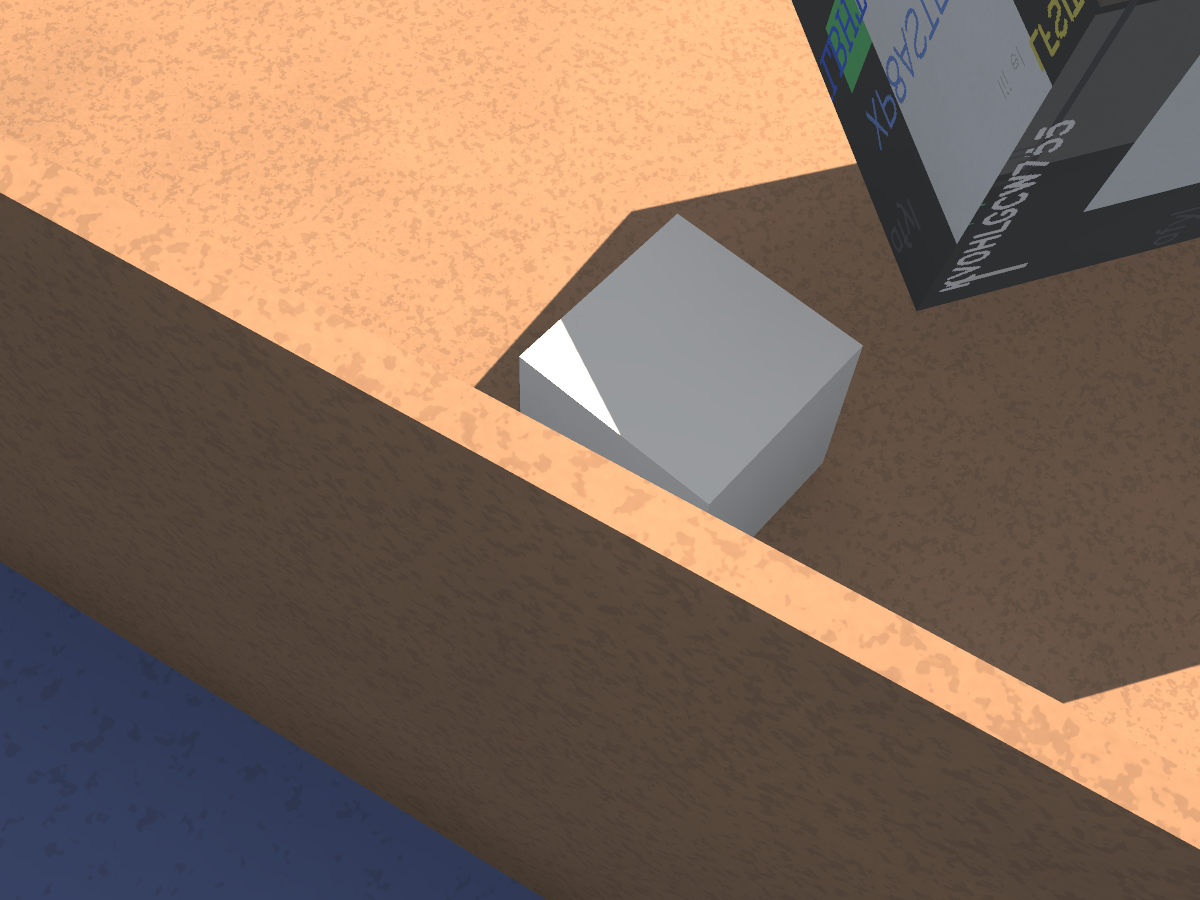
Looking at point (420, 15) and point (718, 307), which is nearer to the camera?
point (718, 307)

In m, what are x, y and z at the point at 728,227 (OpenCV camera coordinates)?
(0.022, -0.039, 0.262)

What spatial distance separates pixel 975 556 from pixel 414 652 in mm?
113

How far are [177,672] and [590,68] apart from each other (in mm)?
133

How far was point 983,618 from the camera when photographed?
0.745 feet

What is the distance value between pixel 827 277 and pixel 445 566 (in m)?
0.147

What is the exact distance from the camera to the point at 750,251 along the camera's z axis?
0.851 feet

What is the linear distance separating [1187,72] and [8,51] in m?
0.207

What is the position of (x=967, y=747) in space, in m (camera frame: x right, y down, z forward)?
(0.024, 0.020, 0.099)

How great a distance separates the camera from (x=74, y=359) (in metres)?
0.135

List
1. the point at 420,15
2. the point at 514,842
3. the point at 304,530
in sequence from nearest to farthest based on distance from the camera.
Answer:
1. the point at 304,530
2. the point at 514,842
3. the point at 420,15

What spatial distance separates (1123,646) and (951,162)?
81mm

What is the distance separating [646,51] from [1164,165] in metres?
0.115

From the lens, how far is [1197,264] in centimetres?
26.1

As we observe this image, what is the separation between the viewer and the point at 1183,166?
0.641 feet

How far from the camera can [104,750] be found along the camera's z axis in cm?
21.5

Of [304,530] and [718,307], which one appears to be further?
[718,307]

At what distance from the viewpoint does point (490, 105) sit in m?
0.273

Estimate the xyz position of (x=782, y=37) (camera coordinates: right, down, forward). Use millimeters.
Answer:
(35, -78, 284)

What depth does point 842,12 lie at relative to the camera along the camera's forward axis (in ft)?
0.705

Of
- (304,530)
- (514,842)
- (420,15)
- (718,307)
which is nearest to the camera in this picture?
(304,530)

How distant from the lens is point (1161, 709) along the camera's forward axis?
22.1 cm
